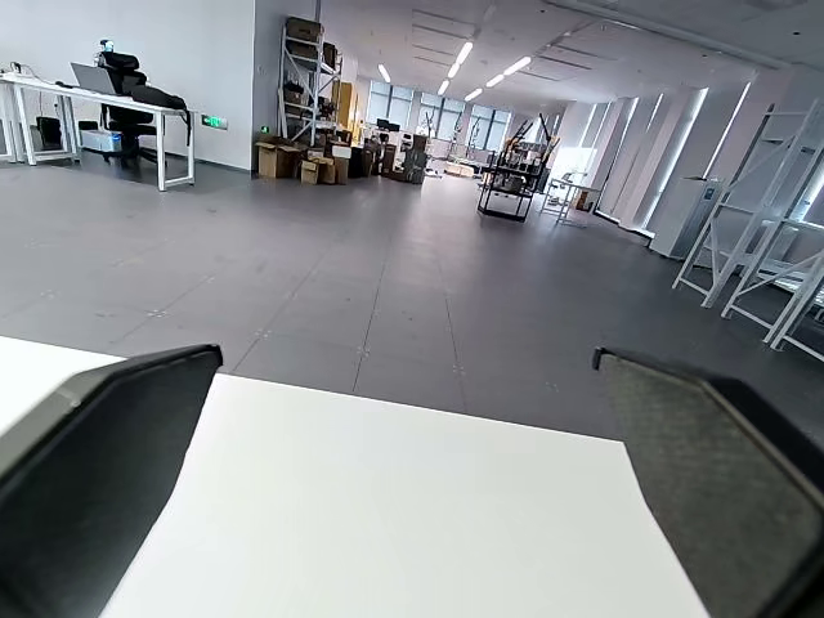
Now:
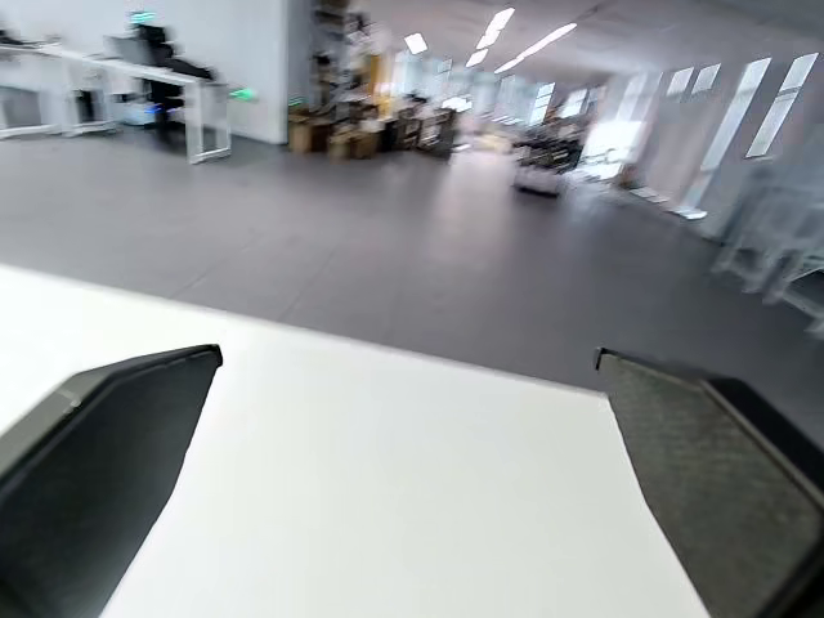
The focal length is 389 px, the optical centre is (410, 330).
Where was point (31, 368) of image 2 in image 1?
out of view
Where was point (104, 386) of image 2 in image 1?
on the gripper
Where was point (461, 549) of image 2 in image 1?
out of view
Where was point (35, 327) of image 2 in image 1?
out of view
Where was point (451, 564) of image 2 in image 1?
out of view
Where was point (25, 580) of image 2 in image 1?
on the gripper
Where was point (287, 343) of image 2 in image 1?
[256, 391]
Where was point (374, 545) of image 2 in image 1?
out of view
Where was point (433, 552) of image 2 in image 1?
out of view
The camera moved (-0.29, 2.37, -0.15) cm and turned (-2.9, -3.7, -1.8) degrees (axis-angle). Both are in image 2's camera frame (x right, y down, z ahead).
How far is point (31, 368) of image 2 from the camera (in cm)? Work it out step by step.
In image 1: out of view, so can't triangulate
Estimated depth ≈ 31.4 cm
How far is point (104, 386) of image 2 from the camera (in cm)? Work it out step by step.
In image 1: it moves with the camera, so can't triangulate
Estimated depth ≈ 6.2 cm
